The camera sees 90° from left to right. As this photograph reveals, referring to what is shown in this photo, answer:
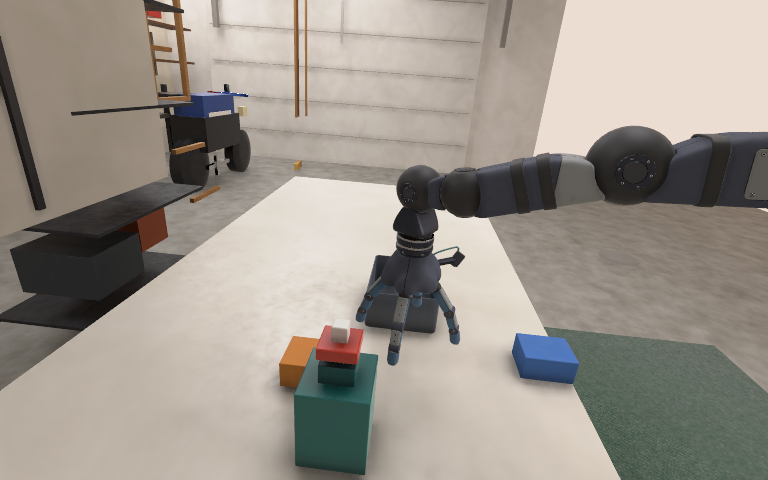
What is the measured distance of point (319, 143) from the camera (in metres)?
7.084

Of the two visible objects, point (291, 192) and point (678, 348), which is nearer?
point (291, 192)

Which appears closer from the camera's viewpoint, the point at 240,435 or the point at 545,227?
the point at 240,435

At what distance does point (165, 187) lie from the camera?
92.80 inches

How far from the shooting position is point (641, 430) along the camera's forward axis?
6.019ft

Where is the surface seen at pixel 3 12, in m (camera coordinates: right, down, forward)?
(-1.175, -0.703, 1.197)

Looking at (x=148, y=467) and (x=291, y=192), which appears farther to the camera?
(x=291, y=192)

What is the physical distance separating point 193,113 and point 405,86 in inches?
136.14

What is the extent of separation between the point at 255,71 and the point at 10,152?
20.176 feet

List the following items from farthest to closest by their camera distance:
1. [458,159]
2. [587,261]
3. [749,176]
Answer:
[458,159]
[587,261]
[749,176]

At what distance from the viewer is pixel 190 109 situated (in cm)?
467.0

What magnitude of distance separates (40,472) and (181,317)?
0.366 meters

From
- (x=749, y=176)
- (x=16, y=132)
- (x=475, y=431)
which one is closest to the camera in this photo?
(x=749, y=176)

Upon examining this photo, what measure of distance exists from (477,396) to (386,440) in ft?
0.636

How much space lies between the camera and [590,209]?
18.007ft

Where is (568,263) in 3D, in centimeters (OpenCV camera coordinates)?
(174.1, 22.2, 365.6)

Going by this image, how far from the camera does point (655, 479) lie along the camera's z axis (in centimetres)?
160.1

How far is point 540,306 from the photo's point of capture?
287.7 centimetres

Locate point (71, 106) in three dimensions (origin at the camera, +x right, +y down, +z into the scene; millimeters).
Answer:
(-1180, -504, 1464)

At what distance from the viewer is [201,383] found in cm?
67.7

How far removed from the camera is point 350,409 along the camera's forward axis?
498 mm

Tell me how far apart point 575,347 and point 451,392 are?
2.049m

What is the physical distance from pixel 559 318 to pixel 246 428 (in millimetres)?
2603
